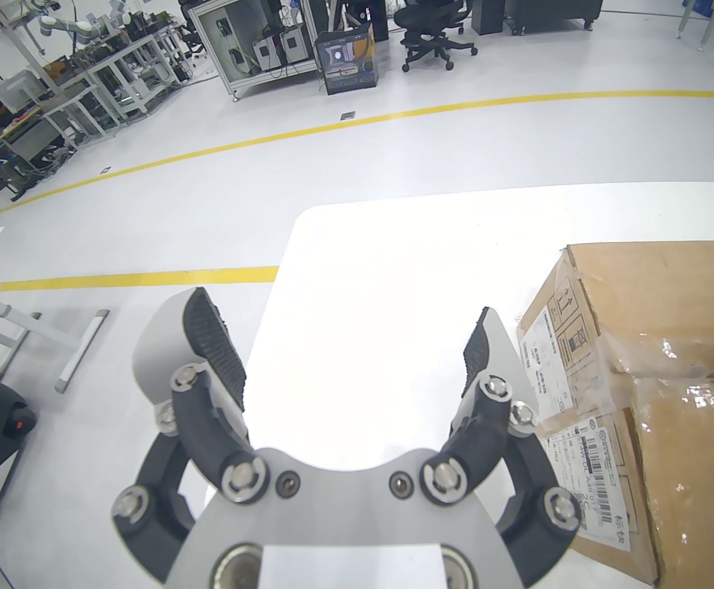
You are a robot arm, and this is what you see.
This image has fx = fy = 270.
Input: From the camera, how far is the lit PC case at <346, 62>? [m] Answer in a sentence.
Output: The depth is 2.27 m.
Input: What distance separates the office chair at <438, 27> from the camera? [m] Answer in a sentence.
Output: I'd estimate 2.23 m.
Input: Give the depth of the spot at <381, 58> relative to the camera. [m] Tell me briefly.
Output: 2.72 m from the camera.
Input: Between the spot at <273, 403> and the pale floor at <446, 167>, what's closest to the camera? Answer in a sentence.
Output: The spot at <273, 403> is in front.
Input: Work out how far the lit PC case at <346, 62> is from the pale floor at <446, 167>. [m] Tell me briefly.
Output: Straight line: 1.62 m.
